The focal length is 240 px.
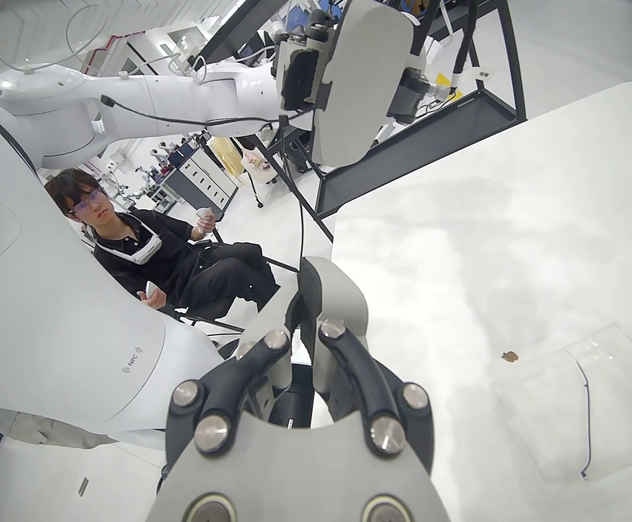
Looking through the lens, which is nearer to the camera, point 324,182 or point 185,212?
point 324,182

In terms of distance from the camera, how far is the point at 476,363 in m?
0.256

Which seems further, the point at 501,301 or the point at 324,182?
the point at 324,182

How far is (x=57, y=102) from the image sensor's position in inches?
11.78

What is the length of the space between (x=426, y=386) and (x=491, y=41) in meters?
2.330

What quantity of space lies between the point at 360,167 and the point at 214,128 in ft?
2.197

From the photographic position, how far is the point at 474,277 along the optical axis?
0.308 m

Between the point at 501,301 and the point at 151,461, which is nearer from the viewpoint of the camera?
the point at 501,301

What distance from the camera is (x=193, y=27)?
382.0cm

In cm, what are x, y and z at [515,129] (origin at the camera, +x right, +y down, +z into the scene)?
(35.4, -21.9, 38.7)

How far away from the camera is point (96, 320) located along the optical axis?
1.005 ft

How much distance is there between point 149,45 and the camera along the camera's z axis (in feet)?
11.612

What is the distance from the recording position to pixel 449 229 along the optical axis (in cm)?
36.7

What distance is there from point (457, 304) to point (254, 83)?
417 mm

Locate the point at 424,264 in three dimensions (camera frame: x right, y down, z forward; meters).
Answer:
(0.172, 0.011, 0.358)

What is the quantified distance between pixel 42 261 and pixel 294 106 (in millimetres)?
316

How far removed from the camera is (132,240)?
872mm
